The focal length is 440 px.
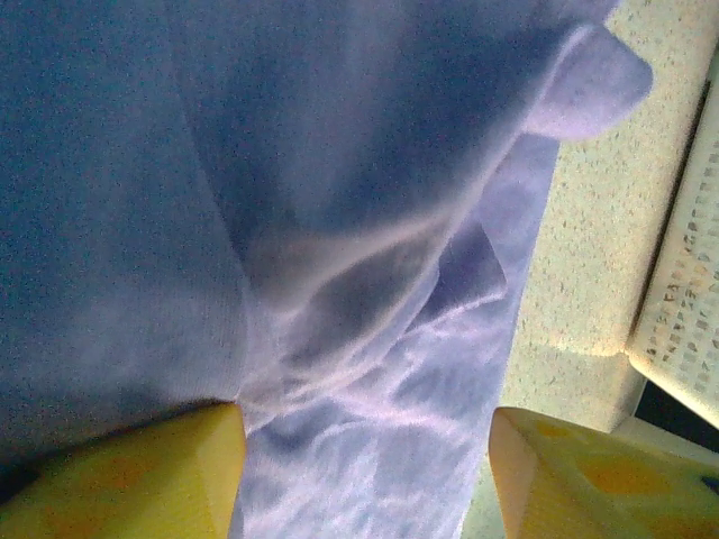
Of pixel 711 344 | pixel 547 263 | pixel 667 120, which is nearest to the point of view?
pixel 547 263

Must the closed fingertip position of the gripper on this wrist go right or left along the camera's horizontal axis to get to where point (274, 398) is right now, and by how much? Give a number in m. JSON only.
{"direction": "left", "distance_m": 0.023}

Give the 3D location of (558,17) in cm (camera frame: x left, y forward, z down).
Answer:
(-6.2, 13.5, -7.9)

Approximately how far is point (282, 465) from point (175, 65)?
103mm

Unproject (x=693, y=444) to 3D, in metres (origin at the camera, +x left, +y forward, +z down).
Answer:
(-0.388, 0.502, 0.203)

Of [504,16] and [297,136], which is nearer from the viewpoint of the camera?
[297,136]

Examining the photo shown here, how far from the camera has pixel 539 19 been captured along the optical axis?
0.13 metres

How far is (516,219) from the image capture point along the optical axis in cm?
16.1

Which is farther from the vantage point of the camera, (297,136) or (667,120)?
(667,120)

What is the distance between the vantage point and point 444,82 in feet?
0.39

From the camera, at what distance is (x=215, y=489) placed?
78mm

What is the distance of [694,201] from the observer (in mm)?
336

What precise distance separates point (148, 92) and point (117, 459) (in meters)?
0.06

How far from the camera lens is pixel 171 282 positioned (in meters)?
0.08

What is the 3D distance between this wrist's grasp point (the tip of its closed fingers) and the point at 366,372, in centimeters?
3.8

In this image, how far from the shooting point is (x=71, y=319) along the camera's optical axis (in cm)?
7.1

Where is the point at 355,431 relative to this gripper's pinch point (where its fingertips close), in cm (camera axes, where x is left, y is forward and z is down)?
(0.3, 5.0, 1.9)

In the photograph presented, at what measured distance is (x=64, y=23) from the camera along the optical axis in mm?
61

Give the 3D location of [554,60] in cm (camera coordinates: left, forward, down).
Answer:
(-6.2, 13.7, -6.6)

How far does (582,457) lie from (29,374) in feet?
0.29

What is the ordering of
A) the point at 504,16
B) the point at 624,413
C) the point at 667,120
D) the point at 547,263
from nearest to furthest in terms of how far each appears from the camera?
the point at 504,16 < the point at 547,263 < the point at 667,120 < the point at 624,413

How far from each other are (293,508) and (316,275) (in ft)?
0.25

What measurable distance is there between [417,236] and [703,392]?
1.204 ft

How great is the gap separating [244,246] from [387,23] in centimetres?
6.4

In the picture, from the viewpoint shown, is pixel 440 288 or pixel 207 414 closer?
pixel 207 414

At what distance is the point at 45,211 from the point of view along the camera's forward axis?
2.62 inches

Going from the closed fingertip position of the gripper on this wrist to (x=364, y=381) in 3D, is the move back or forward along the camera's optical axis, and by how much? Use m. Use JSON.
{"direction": "forward", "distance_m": 0.041}
